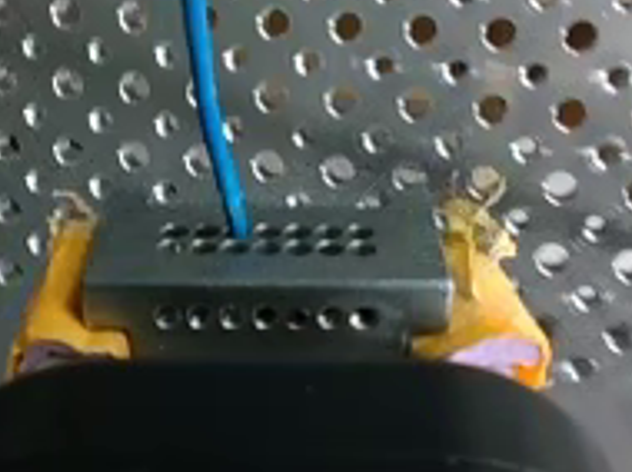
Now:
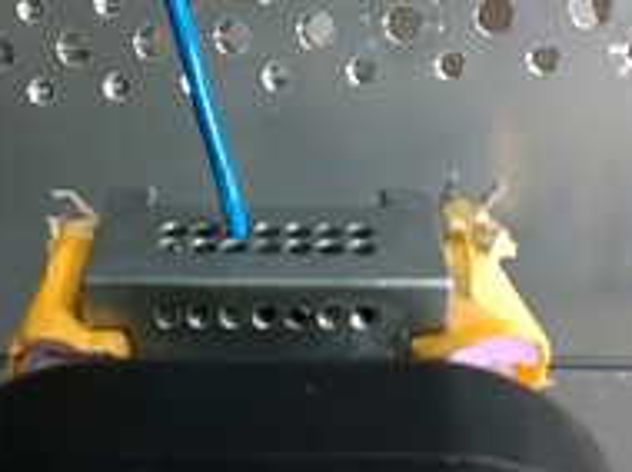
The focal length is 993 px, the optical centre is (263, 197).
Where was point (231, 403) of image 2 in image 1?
on the gripper
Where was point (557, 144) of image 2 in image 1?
hidden
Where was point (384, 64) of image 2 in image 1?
hidden
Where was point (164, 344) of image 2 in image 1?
moved
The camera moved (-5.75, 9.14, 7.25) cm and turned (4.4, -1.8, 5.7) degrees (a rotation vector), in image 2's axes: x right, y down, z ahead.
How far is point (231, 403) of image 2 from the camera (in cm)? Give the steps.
In image 1: it moves with the camera, so can't triangulate
Depth ≈ 8.3 cm
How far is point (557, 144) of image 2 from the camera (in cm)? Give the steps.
In image 1: hidden, so can't triangulate
Depth ≈ 22.3 cm
